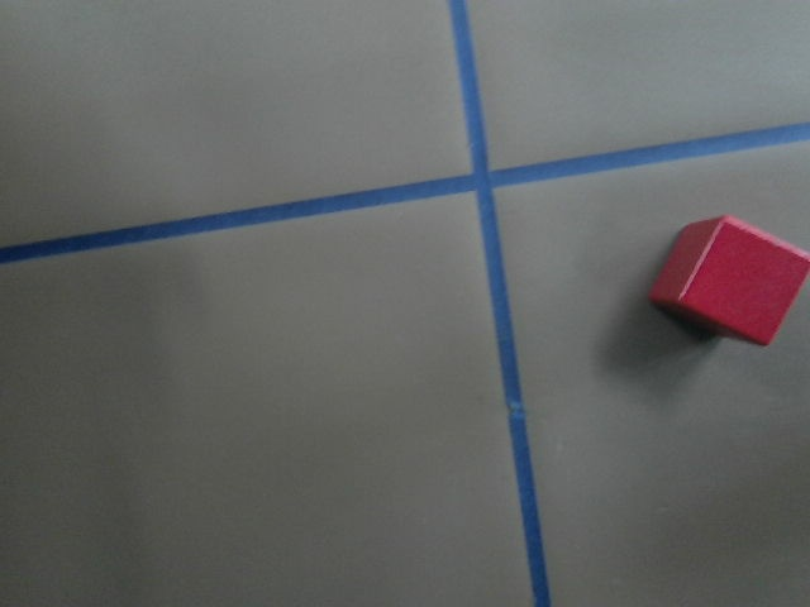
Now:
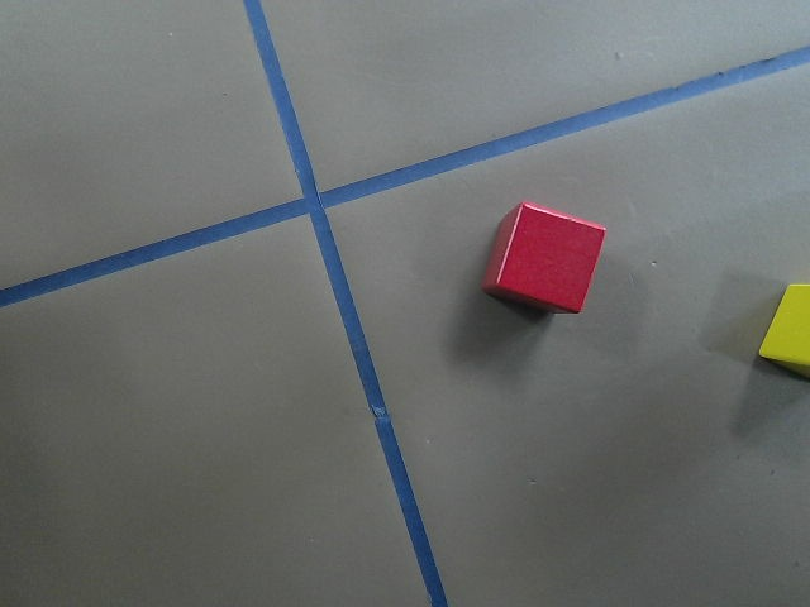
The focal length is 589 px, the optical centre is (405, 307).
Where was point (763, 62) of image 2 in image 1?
out of view
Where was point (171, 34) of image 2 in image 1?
out of view
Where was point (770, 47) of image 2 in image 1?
out of view
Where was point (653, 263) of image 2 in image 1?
out of view
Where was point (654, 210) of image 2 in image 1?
out of view
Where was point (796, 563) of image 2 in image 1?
out of view
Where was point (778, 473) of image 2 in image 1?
out of view
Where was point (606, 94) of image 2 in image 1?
out of view
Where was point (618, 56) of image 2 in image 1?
out of view
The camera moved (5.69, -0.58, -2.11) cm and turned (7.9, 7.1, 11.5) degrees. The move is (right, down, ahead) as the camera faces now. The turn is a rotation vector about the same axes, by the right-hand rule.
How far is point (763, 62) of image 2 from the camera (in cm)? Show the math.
In image 1: out of view, so can't triangulate
Estimated depth: about 36.6 cm
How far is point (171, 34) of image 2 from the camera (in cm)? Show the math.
In image 1: out of view, so can't triangulate
Estimated depth: about 35.3 cm
